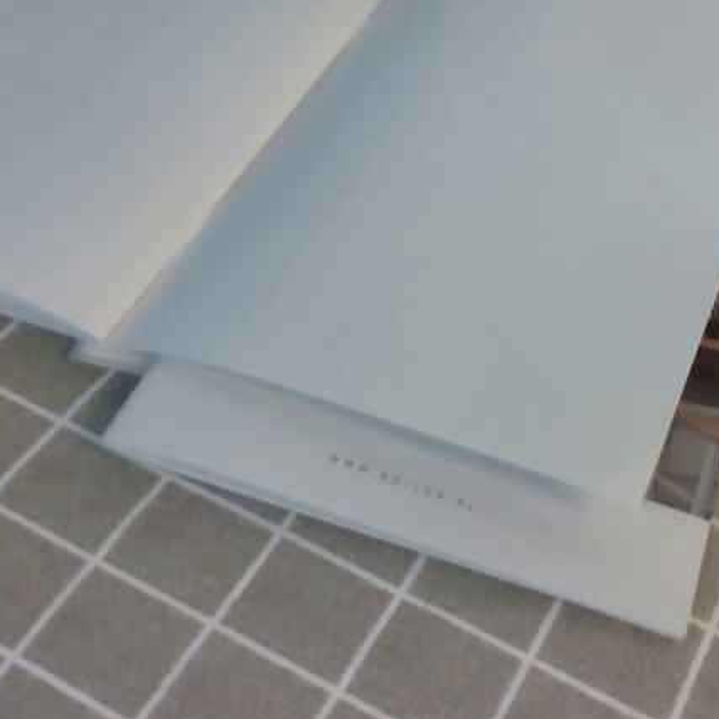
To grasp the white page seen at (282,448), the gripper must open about 37 millimetres.
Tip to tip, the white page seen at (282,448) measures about 207 millimetres.
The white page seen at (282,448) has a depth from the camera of 357 millimetres.
